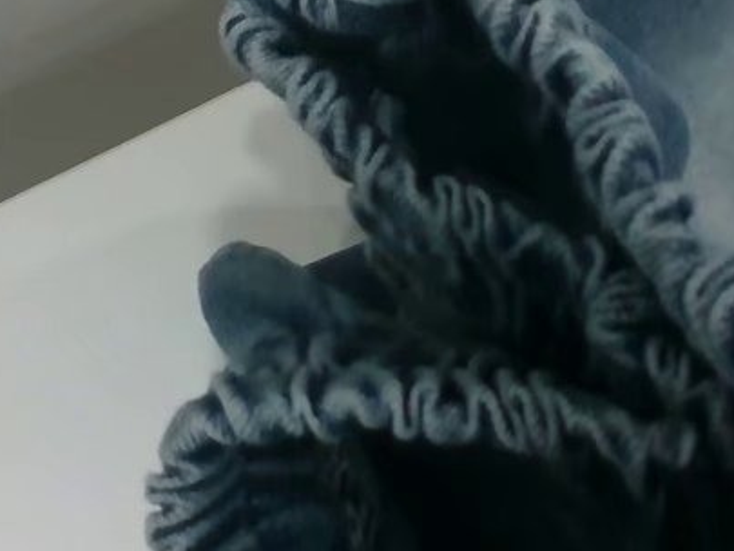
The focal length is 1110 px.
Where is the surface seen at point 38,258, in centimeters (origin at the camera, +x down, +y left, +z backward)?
(-0.5, 9.9, -33.9)

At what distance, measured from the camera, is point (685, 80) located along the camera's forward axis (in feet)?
1.090

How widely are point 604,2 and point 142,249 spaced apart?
160mm

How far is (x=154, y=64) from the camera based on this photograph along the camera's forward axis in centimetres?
36.3

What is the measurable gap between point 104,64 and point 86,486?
13.5cm

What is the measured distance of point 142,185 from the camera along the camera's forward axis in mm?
342

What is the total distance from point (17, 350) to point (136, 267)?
43 millimetres

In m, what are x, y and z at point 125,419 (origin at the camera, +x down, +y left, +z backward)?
(0.044, 0.073, -0.334)

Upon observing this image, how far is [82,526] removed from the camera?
0.331 metres

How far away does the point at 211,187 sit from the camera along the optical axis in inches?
13.46

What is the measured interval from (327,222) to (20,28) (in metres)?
0.115

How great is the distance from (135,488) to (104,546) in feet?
0.063

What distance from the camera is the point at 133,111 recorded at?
1.178ft

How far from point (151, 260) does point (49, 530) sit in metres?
0.086

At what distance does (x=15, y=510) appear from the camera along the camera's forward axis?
0.331 meters

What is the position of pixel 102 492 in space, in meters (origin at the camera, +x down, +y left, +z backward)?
(0.065, 0.079, -0.332)

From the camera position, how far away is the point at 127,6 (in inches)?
14.27

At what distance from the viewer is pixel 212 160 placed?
0.343m
